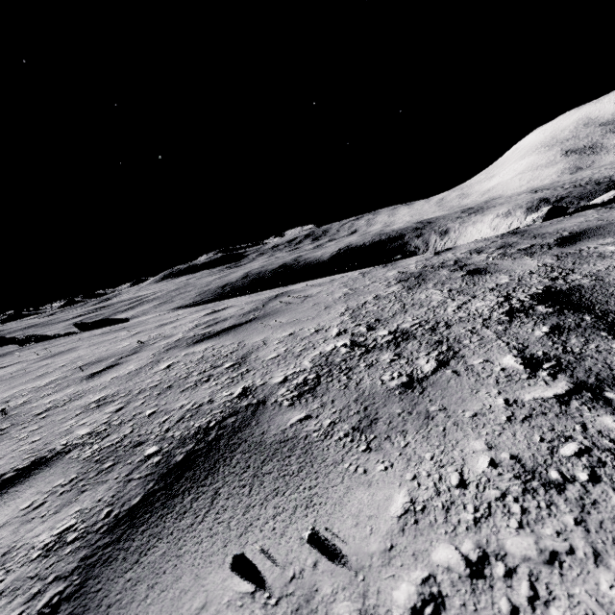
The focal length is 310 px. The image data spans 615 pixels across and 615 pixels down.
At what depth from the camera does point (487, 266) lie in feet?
10.7

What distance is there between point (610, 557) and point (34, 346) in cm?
1209

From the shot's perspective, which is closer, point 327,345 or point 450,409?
point 450,409

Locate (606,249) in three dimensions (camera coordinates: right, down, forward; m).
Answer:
(2.62, -0.51, 2.69)

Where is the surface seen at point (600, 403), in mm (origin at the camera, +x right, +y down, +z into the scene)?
(940, 307, 988)

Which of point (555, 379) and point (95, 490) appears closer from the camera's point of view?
point (555, 379)

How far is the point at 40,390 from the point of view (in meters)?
3.21

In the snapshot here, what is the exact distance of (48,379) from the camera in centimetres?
366

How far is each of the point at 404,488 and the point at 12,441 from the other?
8.31 ft

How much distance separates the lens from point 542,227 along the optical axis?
492 centimetres

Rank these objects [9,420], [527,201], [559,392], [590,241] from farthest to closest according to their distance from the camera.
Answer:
[527,201] → [590,241] → [9,420] → [559,392]

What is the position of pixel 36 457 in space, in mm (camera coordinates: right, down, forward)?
(-1490, 828, 1693)

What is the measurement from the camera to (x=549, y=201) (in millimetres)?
64500

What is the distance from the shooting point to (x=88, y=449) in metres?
1.63

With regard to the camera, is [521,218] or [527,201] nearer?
[521,218]

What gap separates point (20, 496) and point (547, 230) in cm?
607

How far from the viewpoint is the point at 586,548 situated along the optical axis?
622 mm

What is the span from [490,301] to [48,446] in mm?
2977

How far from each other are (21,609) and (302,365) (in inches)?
56.1

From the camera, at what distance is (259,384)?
185 cm

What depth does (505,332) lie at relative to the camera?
1646mm

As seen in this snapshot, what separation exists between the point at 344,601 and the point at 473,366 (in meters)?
1.08

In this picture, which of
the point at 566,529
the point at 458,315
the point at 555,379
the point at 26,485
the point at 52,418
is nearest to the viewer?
the point at 566,529
